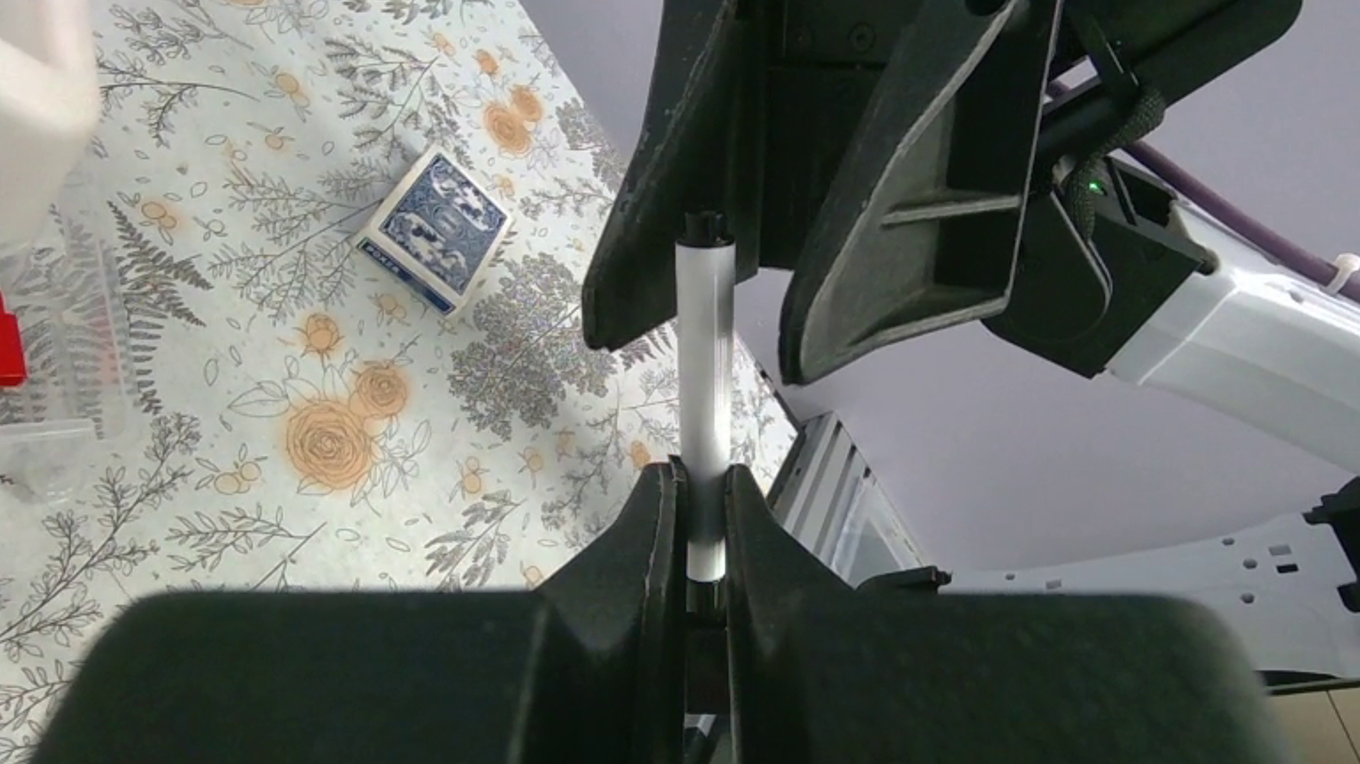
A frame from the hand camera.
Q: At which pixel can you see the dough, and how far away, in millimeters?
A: I'd need a view that shows the dough, and this one doesn't.
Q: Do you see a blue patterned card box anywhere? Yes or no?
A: Yes
